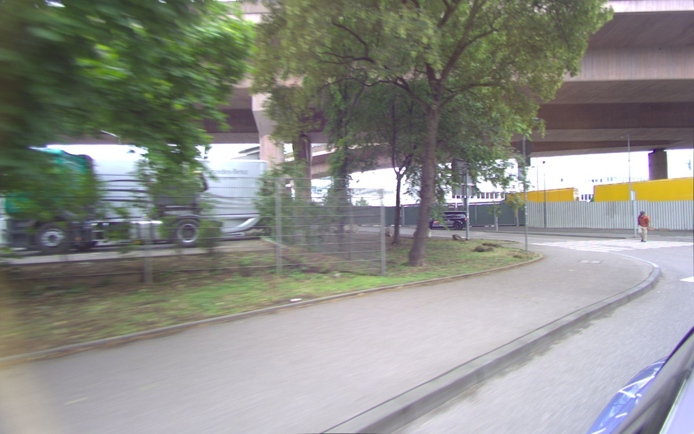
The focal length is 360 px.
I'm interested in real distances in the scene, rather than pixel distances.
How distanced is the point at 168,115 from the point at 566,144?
176ft

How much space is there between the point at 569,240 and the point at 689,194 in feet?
70.7

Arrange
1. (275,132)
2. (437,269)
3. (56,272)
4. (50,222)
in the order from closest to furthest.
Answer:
(56,272)
(50,222)
(437,269)
(275,132)

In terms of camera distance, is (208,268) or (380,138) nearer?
(208,268)

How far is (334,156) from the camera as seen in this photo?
16083 millimetres

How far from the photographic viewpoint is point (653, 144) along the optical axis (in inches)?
1799

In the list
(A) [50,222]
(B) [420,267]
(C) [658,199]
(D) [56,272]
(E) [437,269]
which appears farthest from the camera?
(C) [658,199]

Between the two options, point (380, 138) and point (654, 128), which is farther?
point (654, 128)

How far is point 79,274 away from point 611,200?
39.6 metres

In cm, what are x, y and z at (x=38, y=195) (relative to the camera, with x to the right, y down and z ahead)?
(-589, -32, 696)

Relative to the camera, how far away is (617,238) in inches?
857

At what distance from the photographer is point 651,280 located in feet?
24.7

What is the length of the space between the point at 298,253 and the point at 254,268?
3.29 feet

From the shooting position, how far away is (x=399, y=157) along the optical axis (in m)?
18.8

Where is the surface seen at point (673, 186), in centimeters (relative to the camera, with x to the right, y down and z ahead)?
(3004, -234, 3251)

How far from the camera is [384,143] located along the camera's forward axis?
62.7 ft

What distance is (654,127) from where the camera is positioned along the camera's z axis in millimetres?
38293

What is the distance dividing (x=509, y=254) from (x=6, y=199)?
530 inches

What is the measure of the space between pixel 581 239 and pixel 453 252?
1138 centimetres

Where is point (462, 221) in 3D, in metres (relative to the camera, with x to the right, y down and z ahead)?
(11.05, 0.78, 33.06)

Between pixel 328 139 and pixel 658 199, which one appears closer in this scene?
pixel 328 139

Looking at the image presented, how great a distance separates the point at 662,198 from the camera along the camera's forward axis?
109 ft

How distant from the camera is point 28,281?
6358 mm
